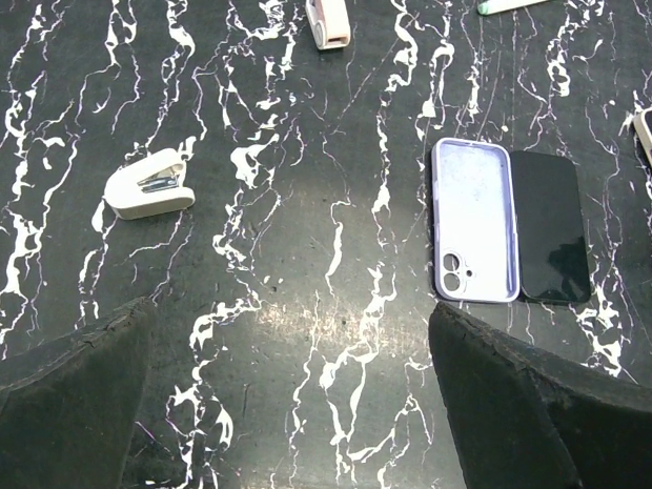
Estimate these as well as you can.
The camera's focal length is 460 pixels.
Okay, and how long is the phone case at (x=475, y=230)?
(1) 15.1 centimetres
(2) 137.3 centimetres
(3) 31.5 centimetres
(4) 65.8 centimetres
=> (1)
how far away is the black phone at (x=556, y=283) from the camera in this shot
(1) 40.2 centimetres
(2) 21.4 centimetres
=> (1)
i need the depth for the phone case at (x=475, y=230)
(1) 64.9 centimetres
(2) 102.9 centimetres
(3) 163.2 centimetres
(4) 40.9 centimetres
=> (4)
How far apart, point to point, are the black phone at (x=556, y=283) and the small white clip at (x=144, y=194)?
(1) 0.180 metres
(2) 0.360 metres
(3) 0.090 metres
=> (2)
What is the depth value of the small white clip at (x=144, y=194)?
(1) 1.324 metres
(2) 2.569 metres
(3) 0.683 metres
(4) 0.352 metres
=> (4)
